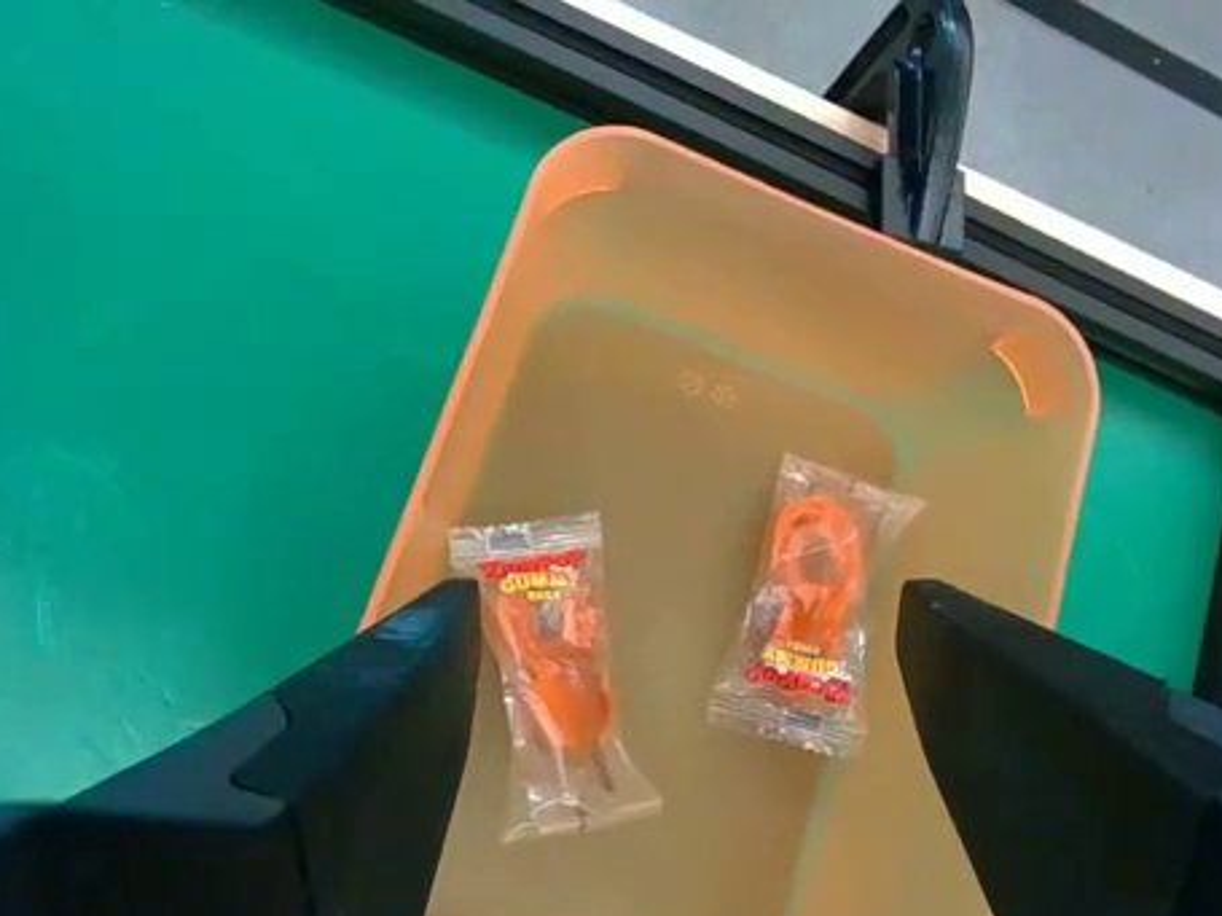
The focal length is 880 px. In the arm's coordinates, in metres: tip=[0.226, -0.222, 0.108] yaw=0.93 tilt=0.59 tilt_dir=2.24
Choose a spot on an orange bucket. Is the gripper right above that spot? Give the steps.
Orange bucket: pixel (578, 243)
Going straight down, the gripper lands at: (602, 650)
Error right in the picture: about -0.009 m
Error up in the picture: about 0.094 m
Picture right, in the arm's axes = (cos(yaw), sin(yaw)) = (cos(0.93), sin(0.93)) = (0.598, 0.802)
Picture up, in the arm's axes = (-sin(yaw), cos(yaw)) = (-0.802, 0.598)
Move = error right * picture right + error up * picture up = -0.009 * (0.598, 0.802) + 0.094 * (-0.802, 0.598) = (-0.081, 0.049) m
New position = tip + move = (0.226, -0.222) + (-0.081, 0.049) = (0.145, -0.173) m
Length of the move = sqrt((-0.081)^2 + 0.049^2) = 0.095 m
Lined up (within 0.02 m)? 0.095 >= 0.02, so no
